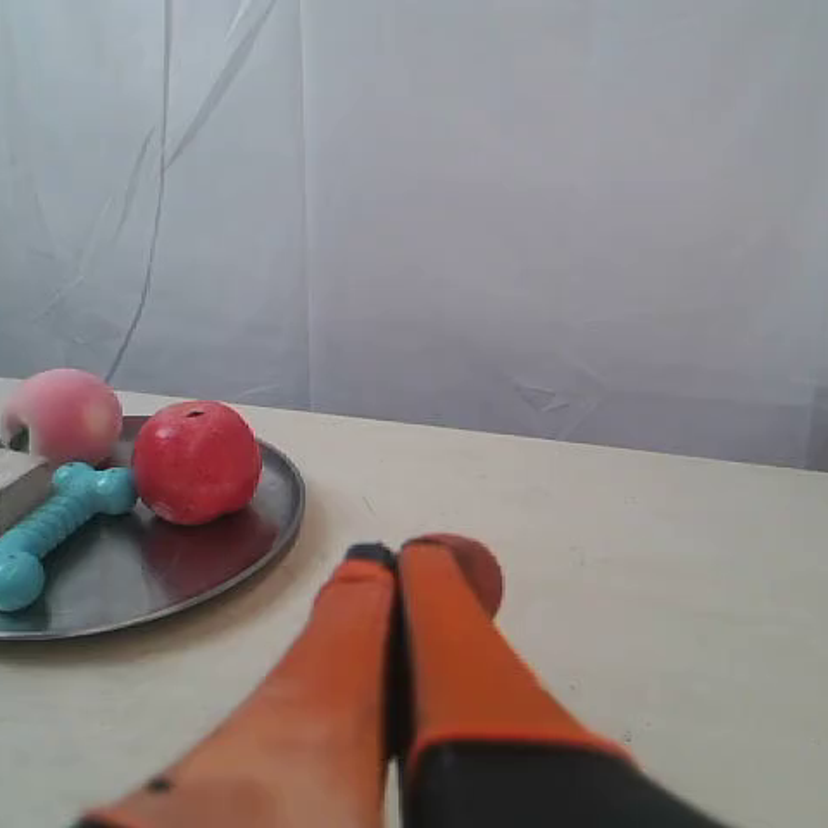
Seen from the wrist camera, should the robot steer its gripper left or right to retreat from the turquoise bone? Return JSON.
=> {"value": "right"}
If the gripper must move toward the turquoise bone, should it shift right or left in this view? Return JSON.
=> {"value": "left"}
